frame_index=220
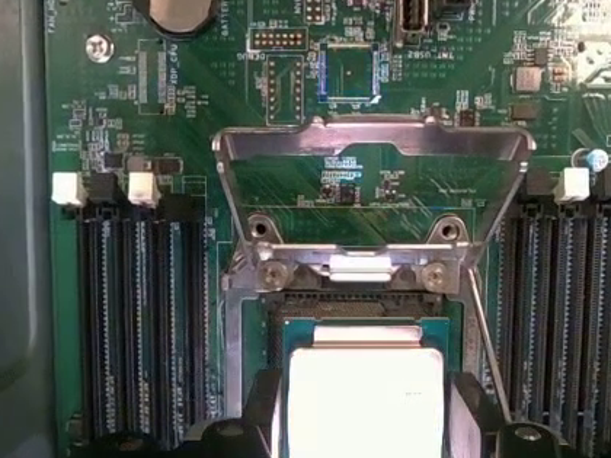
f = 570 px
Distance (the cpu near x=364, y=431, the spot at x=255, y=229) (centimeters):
6.4
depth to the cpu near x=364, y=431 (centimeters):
14.0
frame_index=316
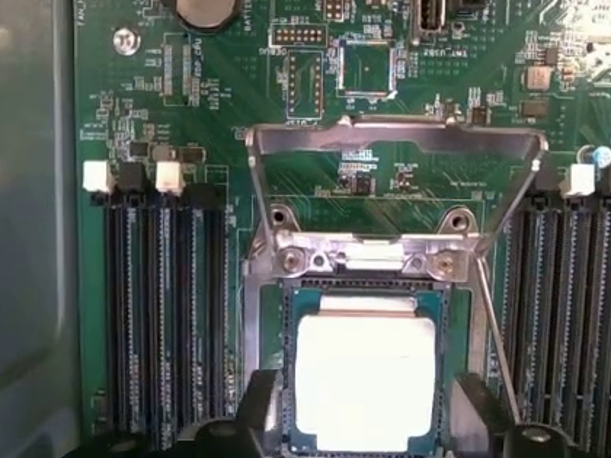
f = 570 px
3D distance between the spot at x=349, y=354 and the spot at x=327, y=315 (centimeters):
1.3
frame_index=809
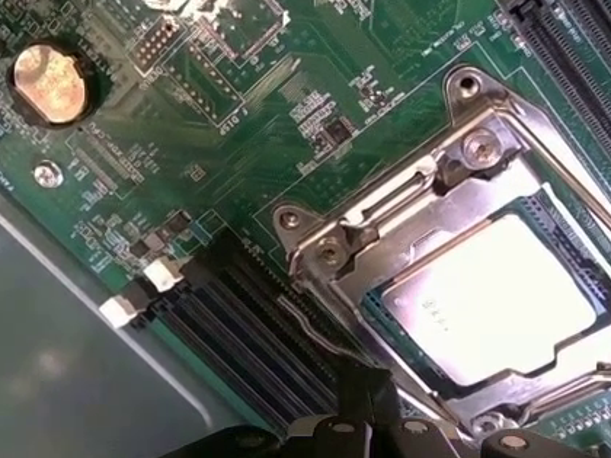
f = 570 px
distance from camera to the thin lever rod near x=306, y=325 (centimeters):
16.5
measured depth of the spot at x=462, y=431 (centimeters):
16.8
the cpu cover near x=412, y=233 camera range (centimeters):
13.9
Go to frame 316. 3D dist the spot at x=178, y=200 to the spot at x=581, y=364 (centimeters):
13.2
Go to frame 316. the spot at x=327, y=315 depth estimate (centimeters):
17.2
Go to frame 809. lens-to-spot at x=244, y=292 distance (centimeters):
16.2
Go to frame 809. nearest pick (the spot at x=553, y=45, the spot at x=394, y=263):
spot at x=553, y=45
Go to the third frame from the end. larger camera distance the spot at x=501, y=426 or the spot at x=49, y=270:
spot at x=49, y=270
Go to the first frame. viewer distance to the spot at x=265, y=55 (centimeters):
16.4
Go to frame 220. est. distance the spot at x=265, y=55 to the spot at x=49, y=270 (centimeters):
9.0
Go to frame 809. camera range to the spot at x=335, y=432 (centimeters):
10.6
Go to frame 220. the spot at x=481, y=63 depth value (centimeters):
16.2
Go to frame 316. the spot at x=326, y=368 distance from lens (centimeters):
17.3
